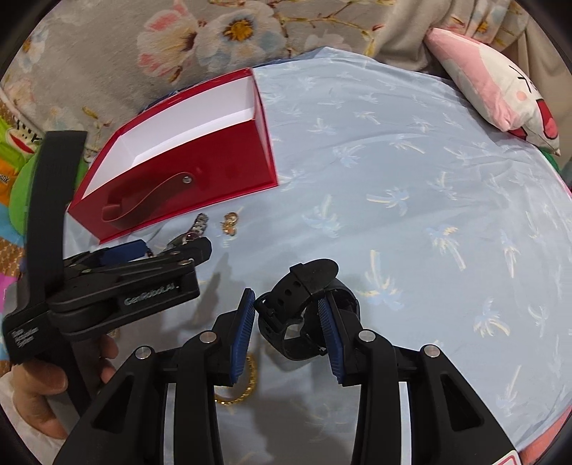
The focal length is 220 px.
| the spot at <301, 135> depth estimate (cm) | 31 |
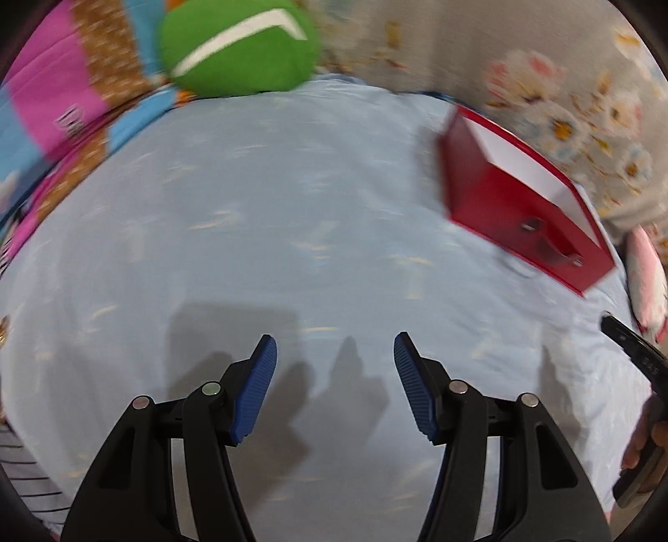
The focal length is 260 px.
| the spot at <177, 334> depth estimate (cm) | 15 |
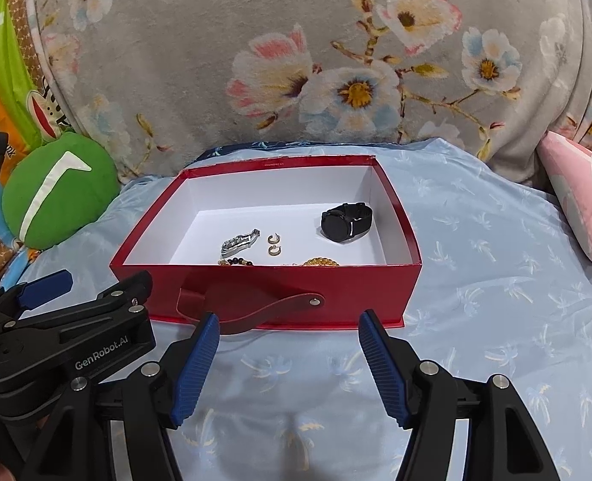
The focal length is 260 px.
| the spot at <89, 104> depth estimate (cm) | 44 |
